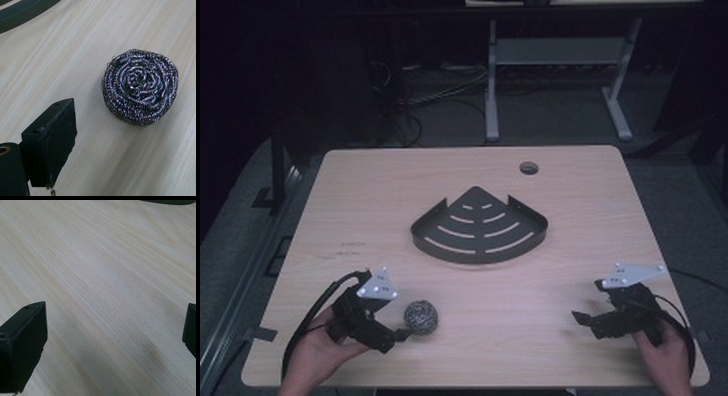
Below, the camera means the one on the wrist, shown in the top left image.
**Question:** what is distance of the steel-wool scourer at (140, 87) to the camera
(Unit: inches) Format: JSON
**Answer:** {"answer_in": 4.7}

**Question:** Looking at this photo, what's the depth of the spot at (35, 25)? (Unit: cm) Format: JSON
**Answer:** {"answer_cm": 19.6}

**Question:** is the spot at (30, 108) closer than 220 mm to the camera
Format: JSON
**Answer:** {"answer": true}

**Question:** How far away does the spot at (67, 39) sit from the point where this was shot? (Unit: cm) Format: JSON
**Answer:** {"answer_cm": 18.7}

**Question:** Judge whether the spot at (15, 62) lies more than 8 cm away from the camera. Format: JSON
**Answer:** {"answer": true}

